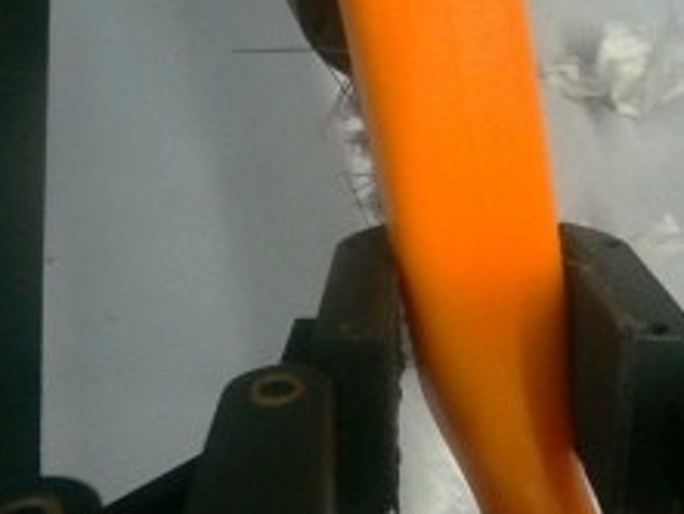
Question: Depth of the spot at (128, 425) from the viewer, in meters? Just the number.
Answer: 0.187

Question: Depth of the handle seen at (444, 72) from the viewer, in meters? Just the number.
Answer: 0.082

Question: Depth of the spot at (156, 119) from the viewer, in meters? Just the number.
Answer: 0.209

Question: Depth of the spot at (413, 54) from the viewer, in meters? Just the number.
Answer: 0.081

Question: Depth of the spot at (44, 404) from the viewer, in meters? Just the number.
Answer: 0.190

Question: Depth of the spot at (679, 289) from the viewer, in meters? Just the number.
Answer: 0.186

